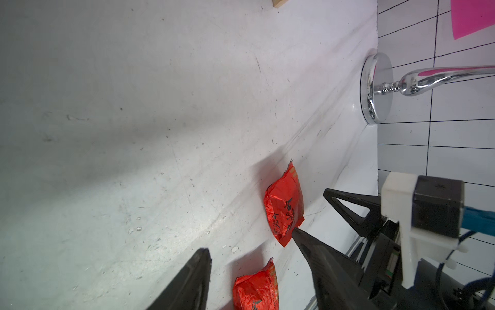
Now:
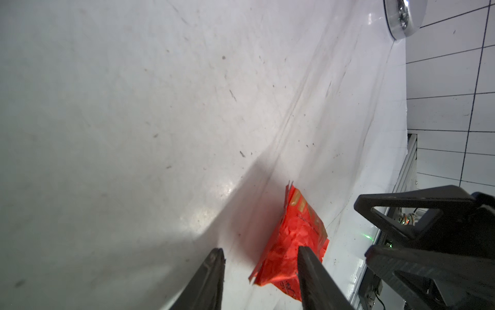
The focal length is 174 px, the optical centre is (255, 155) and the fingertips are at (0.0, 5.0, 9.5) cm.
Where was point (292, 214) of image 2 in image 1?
[288, 176]
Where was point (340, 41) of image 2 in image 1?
[329, 111]
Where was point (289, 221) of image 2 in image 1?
[286, 179]
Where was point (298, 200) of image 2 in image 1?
[293, 171]
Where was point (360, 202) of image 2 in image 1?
[326, 192]
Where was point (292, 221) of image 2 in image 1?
[287, 179]
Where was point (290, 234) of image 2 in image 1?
[284, 186]
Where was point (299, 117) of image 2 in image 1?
[301, 139]
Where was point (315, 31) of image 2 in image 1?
[317, 103]
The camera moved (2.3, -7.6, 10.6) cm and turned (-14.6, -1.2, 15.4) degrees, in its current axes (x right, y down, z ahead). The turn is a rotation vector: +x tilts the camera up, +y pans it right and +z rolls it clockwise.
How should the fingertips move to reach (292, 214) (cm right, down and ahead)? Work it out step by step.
Match in image 1: (288, 176)
Lens distortion: small
With the camera's turn undone = (288, 176) rotated by (14.6, 1.2, -15.4) degrees = (291, 122)
Parallax in y = 122 - 214 = -92 px
Pixels from centre = 122 - 155 = -33 px
Depth = (focal length · move down - pixels from centre · move ahead) / parallax = (174 · (-7.6) - (-33) · 10.6) / (-92) = (-1322.4 - (-349.8)) / (-92) = -972.6 / (-92) = 10.6 cm
Right of the camera ≈ 2.3 cm
Down from the camera ≈ 3.3 cm
Offset = (right, down, depth) - fingertips = (2.3, 3.3, 10.6) - (0.0, 5.0, 9.5) = (2.3, -1.7, 1.1) cm
Would the fingertips close on that exact spot? no
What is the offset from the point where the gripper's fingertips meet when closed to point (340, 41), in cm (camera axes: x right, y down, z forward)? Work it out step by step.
Match in image 1: (329, 111)
Lens distortion: small, but non-square pixels can throw off triangulation
Depth by eye ≈ 15.7 cm
Right of the camera ≈ 7.7 cm
Down from the camera ≈ -9.7 cm
Offset = (right, down, depth) - fingertips = (7.7, -9.7, 15.7) - (0.0, 5.0, 9.5) = (7.7, -14.7, 6.2) cm
Would the fingertips close on that exact spot? no
